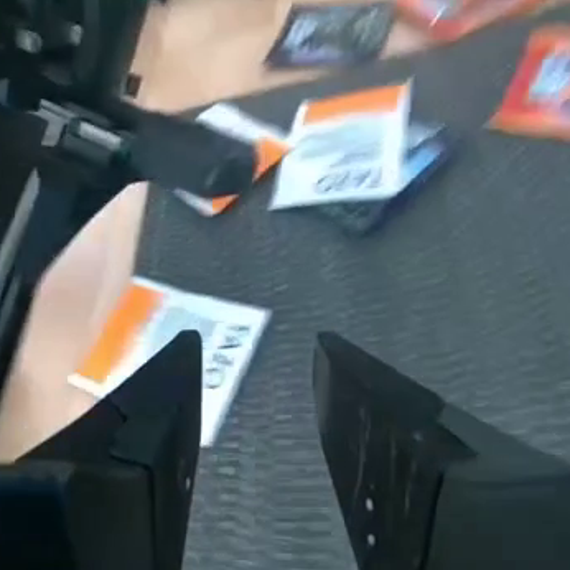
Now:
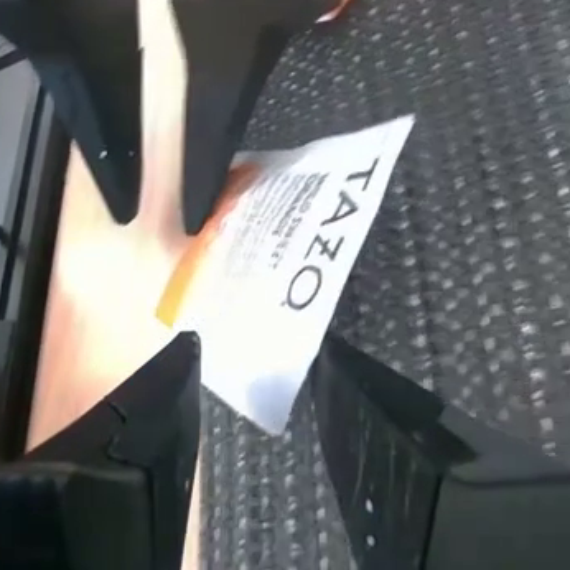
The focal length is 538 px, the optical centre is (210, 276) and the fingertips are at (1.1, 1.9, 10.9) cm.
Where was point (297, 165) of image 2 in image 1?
[193, 306]
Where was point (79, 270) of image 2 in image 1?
[37, 356]
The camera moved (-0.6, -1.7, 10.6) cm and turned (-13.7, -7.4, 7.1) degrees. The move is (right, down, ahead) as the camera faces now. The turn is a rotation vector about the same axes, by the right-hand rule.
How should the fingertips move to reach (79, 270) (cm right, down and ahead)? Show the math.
Same point in image 1: (37, 356)
Lens distortion: small
Without the rotation = (37, 356) rotated by (13.7, 7.4, -7.1) degrees = (115, 242)
Shift in x = 115 - 79 = 36 px
Pixels from centre = 115 - 210 = -95 px
Depth = (focal length × move right - pixels from centre × move ahead) / shift = (538 × (-0.6) - (-95) × 10.6) / 36 = (-322.8 - (-1007)) / 36 = 684.2 / 36 = 19.0 cm
Right of the camera = (x - centre x) × depth / focal length = (79 - 210) × 19.0 / 538 = -4.6 cm
Down from the camera = (y - centre y) × depth / focal length = (270 - 276) × 19.0 / 538 = -0.2 cm
From the fingertips = (right, down, depth) - fingertips = (-4.6, -0.2, 19.0) - (1.1, 1.9, 10.9) = (-5.7, -2.1, 8.1) cm
Between the fingers? no
